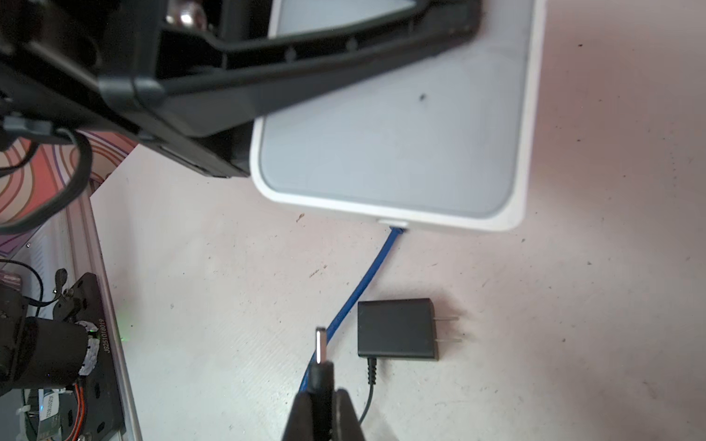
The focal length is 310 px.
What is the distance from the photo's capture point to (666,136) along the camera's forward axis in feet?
0.738

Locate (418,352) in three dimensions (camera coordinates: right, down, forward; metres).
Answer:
(0.038, 0.076, 0.195)

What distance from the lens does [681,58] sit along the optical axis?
0.241m

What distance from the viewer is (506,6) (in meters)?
0.085

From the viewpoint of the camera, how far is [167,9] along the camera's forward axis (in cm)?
6.7

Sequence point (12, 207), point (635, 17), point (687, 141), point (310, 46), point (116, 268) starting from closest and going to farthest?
point (310, 46), point (687, 141), point (635, 17), point (116, 268), point (12, 207)

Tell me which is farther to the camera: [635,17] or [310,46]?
[635,17]

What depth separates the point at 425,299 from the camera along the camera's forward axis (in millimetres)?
207

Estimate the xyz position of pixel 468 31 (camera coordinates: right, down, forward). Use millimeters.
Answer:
(27, -43, 81)

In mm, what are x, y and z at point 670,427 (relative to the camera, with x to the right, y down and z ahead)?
(154, 95, 171)

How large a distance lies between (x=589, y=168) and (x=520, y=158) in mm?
191

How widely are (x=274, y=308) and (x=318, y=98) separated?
8.63 inches

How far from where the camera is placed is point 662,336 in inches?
7.32

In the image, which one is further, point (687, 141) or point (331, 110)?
point (687, 141)

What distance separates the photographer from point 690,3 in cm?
25.5

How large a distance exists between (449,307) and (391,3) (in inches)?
7.28

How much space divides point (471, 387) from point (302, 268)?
15.0cm

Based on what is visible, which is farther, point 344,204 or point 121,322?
point 121,322

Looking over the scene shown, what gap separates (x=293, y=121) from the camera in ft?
0.280

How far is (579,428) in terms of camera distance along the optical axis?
7.09 inches

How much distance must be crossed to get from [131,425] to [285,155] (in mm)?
329

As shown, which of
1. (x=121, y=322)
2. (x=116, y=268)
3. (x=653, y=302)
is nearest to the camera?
(x=653, y=302)

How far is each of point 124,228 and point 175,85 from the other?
1.391 ft
